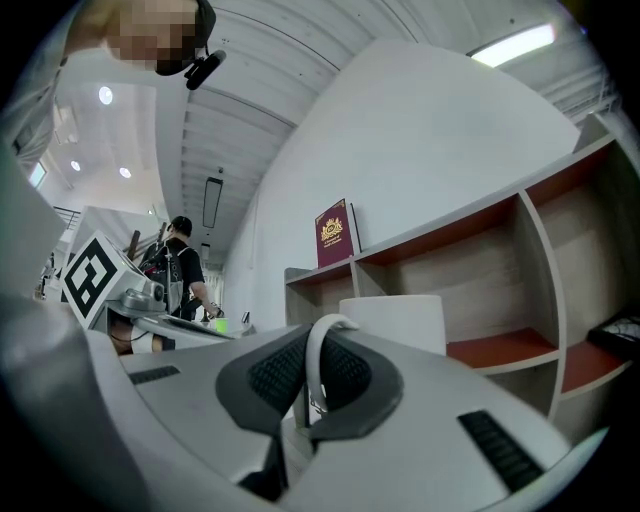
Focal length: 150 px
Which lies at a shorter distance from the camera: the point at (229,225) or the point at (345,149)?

the point at (345,149)

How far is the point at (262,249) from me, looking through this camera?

1.247 metres

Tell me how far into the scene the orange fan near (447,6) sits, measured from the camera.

This photo doesn't show any orange fan.

